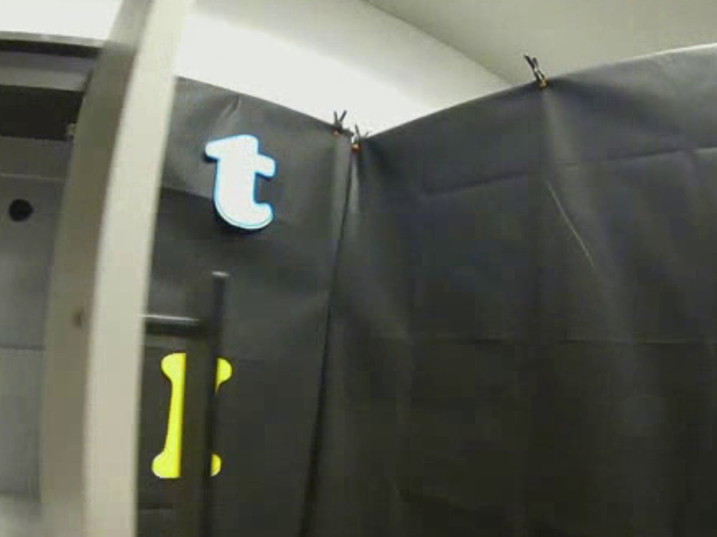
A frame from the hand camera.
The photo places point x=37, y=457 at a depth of 594 mm.
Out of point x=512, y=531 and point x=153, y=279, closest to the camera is point x=512, y=531.
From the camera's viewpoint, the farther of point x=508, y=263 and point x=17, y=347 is point x=508, y=263.
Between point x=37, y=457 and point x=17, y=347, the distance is 184 mm.
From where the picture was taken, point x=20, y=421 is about 594 mm away.
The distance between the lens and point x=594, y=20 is 1748 mm.
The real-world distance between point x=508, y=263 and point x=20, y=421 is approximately 925 mm.
